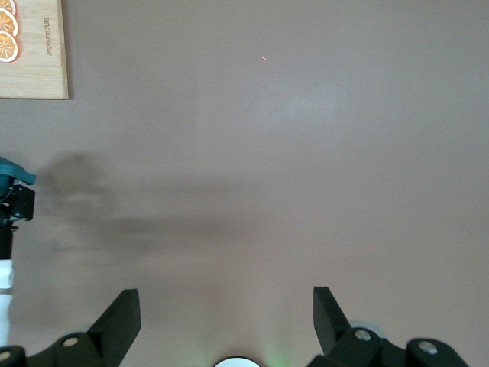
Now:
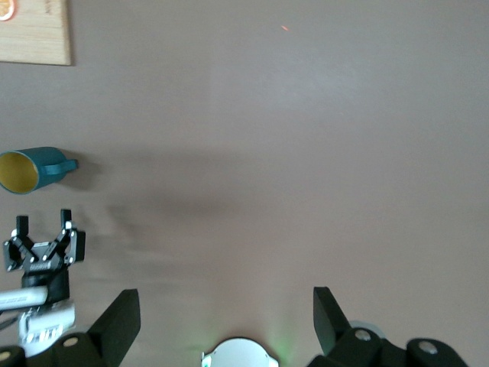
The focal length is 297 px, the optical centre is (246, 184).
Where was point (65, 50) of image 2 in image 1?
[63, 86]
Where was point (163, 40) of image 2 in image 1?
[153, 73]
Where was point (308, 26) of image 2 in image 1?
[284, 55]
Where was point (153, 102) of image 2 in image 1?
[145, 130]
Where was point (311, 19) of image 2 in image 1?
[287, 49]
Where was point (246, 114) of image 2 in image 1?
[232, 137]
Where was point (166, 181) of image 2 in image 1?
[159, 203]
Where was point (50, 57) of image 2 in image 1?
[50, 93]
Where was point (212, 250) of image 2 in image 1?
[205, 268]
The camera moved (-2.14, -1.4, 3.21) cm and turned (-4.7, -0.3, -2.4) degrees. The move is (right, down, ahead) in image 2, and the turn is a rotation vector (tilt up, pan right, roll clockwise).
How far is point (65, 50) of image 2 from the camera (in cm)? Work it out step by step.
In image 1: (63, 86)
Lens distortion: small
Corrected for the turn = (63, 86) rotated by (4.7, 0.3, 2.4) degrees = (64, 51)
Disparity in x = 64 - 65 = -1 px, too small to triangulate
Depth by eye: about 55.9 cm
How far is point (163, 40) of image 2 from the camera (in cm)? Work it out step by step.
In image 1: (153, 73)
Lens distortion: small
Corrected for the turn = (153, 73) rotated by (4.7, 0.3, 2.4) degrees = (157, 41)
Disparity in x = 157 - 163 = -6 px, too small to triangulate
Depth by eye: about 55.8 cm
